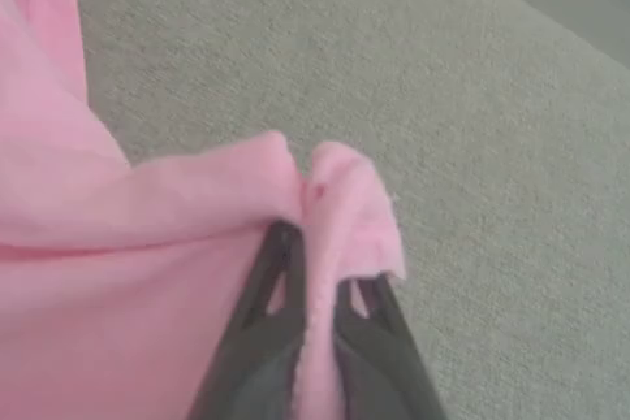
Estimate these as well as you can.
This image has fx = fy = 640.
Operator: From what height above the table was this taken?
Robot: about 21.6 centimetres
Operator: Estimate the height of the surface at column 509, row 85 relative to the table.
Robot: about 0.0 centimetres
